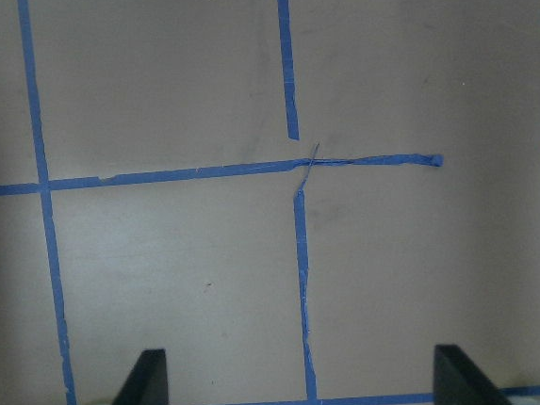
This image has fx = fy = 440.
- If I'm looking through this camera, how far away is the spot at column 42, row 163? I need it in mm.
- approximately 414mm
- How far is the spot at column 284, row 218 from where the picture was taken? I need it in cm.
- approximately 41.4cm
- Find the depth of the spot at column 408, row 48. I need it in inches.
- approximately 15.6in
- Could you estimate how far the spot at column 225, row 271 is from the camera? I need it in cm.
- approximately 42.0cm
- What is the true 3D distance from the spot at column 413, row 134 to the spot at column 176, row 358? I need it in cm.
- approximately 31.2cm
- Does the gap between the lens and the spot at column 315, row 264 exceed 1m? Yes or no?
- no
